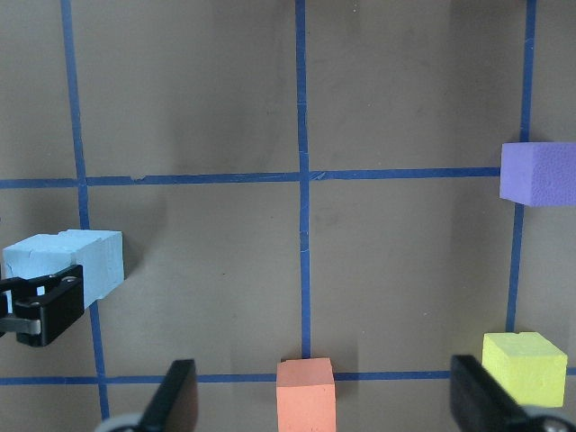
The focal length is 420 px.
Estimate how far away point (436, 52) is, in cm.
43.5
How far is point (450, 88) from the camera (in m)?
0.44
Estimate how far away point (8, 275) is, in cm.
35.8
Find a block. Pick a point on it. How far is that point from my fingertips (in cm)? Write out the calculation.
Where the fingertips would meet: pixel (320, 366), depth ≈ 16.0 cm
Block: pixel (538, 170), depth ≈ 39.1 cm
Forward = object depth - fingertip depth = 39.1 - 16.0 = 23.1 cm
Right of the fingertips ≈ 22.1 cm
Down from the fingertips ≈ -10.0 cm
Distance = √(forward² + right² + down²) = √(23.1² + 22.1² + (-10.0)²) = 33.5 cm
